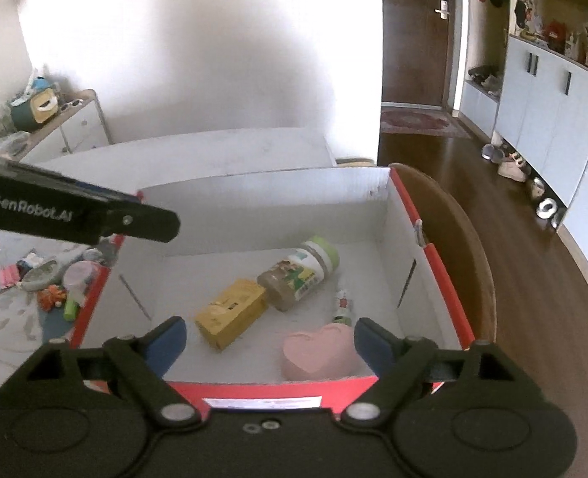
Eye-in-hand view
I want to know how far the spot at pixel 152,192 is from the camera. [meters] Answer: 0.320 m, roughly.
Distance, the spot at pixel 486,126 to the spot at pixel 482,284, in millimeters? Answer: Around 2496 mm.
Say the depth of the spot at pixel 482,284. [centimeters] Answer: 29.1 cm from the camera.
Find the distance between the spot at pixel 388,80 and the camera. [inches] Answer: Looks like 98.4 in.
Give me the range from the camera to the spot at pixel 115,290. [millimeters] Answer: It's about 245 mm away.
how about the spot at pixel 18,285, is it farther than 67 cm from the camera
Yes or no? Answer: No.
